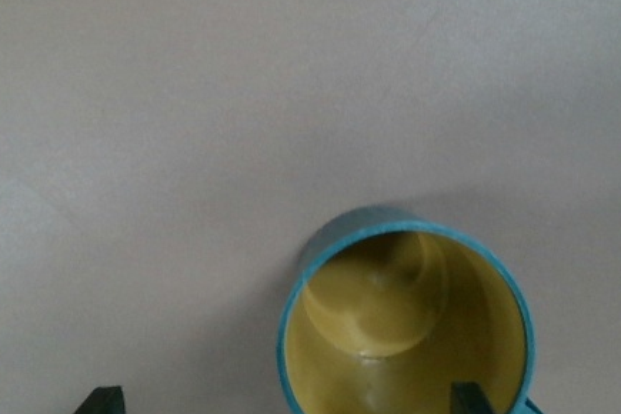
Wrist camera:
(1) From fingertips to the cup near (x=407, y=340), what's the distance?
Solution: 4.4 in
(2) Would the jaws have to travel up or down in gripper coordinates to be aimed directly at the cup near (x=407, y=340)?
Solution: down
